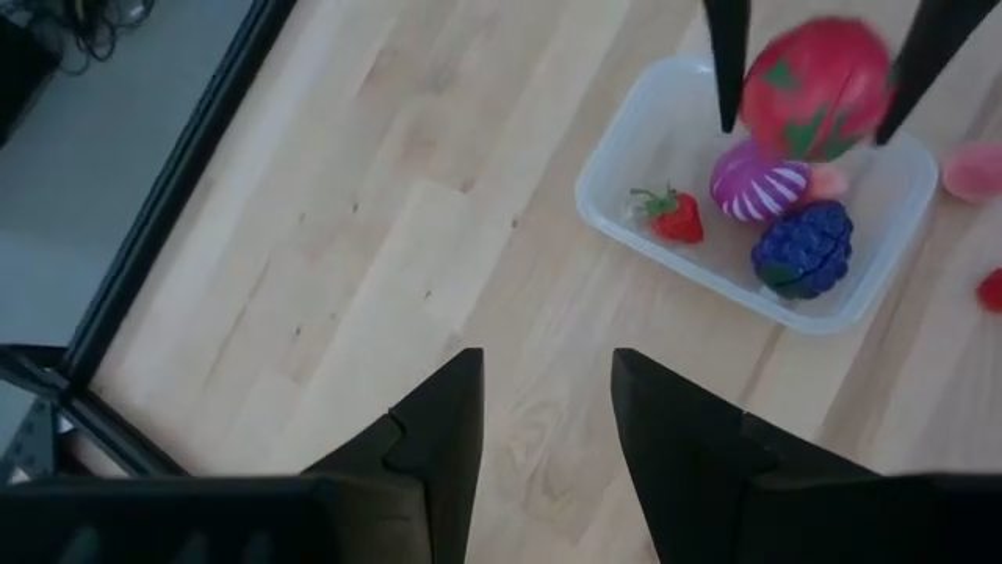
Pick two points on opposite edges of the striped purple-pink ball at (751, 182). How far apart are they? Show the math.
Physical size ≈ 4.9 cm
Edges: (715, 166), (793, 202)
Size in the image = √((793 - 715)² + (202 - 166)²) = 86 px
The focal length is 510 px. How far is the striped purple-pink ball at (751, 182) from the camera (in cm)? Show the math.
Depth = focal length · physical size / size in the image = 510 · 4.9 / 86 = 29.1 cm
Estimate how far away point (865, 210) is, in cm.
31.7
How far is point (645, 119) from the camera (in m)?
0.36
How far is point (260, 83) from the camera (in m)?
0.47
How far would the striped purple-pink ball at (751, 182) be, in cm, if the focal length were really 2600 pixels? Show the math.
Depth = focal length · physical size / size in the image = 2600 · 4.9 / 86 = 148.1 cm
